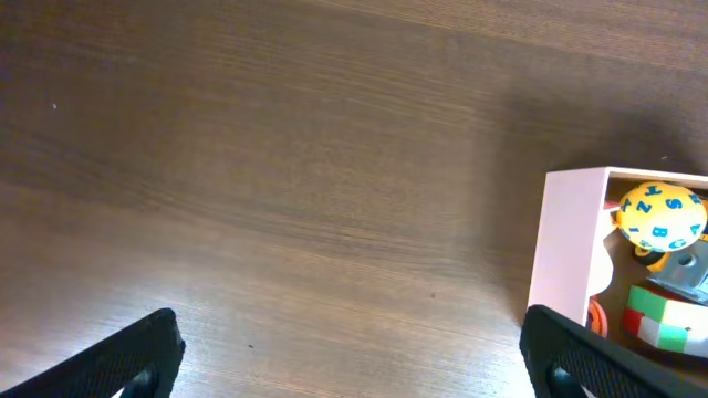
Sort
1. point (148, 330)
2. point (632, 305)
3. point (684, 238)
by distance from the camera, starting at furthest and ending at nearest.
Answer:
point (632, 305)
point (684, 238)
point (148, 330)

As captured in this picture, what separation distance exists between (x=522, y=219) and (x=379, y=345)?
0.217m

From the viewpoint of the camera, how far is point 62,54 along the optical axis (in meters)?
0.427

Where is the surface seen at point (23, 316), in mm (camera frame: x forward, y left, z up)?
(438, 409, -144)

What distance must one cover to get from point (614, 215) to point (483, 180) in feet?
0.422

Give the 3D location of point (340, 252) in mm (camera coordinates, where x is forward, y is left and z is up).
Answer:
(415, 18, -60)

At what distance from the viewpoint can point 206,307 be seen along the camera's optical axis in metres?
0.425

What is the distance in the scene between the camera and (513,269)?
1.326ft

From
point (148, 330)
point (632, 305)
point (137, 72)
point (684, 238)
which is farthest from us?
point (137, 72)

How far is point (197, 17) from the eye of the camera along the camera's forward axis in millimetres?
416

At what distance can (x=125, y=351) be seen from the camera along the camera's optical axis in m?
0.073

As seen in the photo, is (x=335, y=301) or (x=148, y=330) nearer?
(x=148, y=330)

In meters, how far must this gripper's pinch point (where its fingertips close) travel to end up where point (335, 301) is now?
0.333

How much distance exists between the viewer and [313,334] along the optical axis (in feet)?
1.375

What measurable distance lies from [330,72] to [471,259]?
0.875 ft

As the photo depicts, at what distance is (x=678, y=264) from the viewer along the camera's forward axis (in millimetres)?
336

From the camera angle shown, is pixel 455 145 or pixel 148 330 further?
pixel 455 145

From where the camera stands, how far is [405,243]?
410 mm

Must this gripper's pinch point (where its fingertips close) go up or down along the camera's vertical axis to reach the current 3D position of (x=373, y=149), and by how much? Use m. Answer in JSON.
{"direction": "up", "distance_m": 0.091}

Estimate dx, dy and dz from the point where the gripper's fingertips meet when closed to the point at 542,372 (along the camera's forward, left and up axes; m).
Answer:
(-0.009, -0.046, -0.008)

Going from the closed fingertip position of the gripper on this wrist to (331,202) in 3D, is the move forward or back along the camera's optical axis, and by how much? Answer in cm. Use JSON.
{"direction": "forward", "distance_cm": 31.8}

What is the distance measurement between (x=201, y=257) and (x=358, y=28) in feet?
1.057

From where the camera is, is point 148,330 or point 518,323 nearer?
point 148,330

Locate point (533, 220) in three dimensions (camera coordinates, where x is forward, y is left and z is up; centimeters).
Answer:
(40.1, -19.9, -2.3)

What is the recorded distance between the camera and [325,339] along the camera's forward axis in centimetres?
41.9

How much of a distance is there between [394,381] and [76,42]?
551 millimetres

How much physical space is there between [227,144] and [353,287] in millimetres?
222
